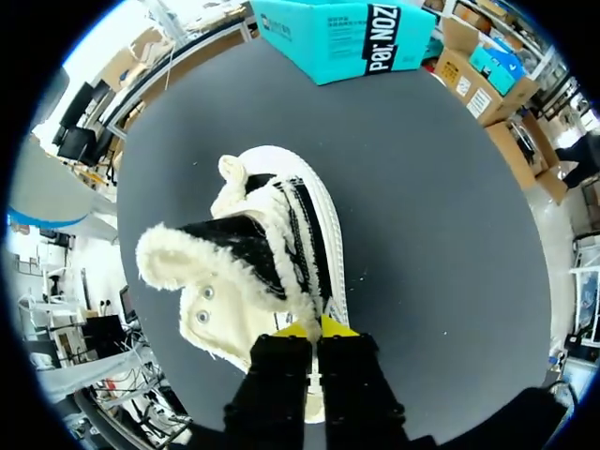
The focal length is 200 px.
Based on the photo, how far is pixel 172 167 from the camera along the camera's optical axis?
24.4cm

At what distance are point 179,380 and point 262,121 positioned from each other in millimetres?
411

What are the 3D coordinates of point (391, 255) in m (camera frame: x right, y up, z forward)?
(0.082, -0.017, 0.194)

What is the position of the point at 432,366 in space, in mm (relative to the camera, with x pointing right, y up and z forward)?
(144, -152, 168)

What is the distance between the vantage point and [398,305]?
185 mm

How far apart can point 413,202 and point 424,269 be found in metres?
0.076

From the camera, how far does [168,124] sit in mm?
268

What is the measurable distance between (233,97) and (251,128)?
10.3cm

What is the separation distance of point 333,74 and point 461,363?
443 millimetres

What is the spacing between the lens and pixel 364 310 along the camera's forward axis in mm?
189

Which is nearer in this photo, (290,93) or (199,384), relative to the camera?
(199,384)

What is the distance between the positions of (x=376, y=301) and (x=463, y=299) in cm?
11.5

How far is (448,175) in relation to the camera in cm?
20.1

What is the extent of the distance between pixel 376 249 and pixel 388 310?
6.6 centimetres

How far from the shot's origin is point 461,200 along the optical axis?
195 millimetres

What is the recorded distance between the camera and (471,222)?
7.45 inches

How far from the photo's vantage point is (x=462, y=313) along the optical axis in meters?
0.174

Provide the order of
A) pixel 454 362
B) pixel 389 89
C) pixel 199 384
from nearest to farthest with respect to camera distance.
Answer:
pixel 454 362 < pixel 199 384 < pixel 389 89

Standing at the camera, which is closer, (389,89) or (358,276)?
(358,276)

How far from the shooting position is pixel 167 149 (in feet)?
0.834

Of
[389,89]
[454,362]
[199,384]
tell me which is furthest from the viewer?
[389,89]

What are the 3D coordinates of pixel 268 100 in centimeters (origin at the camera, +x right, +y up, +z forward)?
(-6.9, 21.4, 24.3)

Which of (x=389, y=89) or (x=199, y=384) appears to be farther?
(x=389, y=89)
